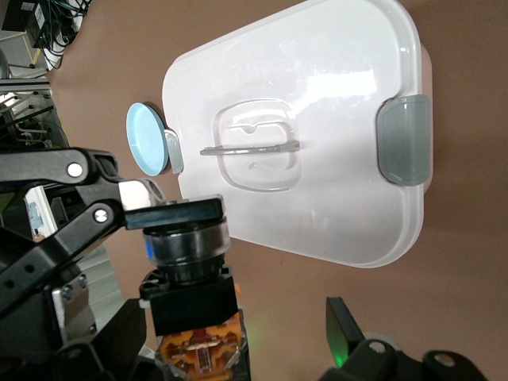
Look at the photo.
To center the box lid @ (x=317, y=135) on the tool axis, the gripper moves 6.7 cm to the right and 9.7 cm up.
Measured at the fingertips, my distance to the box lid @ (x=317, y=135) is 17.0 cm.
